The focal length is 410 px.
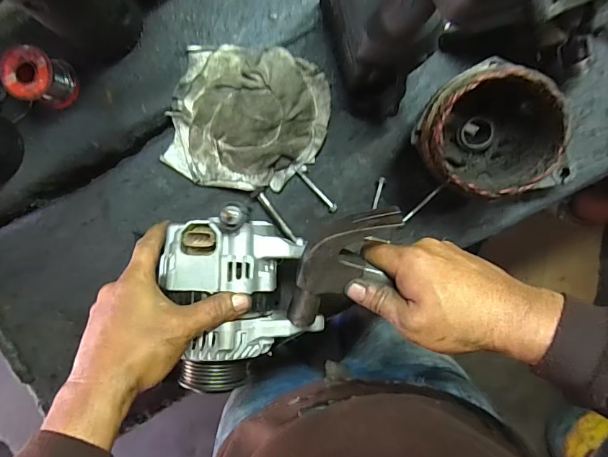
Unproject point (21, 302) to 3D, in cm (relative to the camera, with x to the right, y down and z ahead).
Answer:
(-33.3, 8.6, 46.3)

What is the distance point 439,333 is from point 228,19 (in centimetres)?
37.0

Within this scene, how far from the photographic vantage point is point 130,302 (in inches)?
13.22

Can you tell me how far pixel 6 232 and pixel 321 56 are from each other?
404 mm

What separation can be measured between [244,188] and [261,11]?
188mm

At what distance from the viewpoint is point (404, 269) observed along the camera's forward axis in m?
0.333

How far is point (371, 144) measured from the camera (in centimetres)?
45.5

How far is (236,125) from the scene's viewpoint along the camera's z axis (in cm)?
42.8

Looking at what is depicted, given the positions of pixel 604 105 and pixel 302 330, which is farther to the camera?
pixel 604 105

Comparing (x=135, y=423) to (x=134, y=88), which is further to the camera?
(x=135, y=423)

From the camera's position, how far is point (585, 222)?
1125 millimetres

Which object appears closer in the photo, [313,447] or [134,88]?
[313,447]

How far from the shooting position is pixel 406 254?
0.337m

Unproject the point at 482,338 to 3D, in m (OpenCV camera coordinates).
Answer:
(0.128, 0.079, 0.308)

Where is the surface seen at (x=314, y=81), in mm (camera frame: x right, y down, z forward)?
(10, -156, 432)

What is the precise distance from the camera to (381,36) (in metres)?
0.319

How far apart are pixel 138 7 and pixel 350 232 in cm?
31.8

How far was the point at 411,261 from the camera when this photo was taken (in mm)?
331

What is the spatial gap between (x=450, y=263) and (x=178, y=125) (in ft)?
1.022

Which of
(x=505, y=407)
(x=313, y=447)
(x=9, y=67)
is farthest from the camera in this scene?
(x=505, y=407)

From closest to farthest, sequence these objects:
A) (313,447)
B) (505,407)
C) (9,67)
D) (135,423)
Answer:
1. (313,447)
2. (9,67)
3. (135,423)
4. (505,407)

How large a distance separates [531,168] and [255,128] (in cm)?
26.2

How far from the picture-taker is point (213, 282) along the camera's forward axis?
1.166 feet
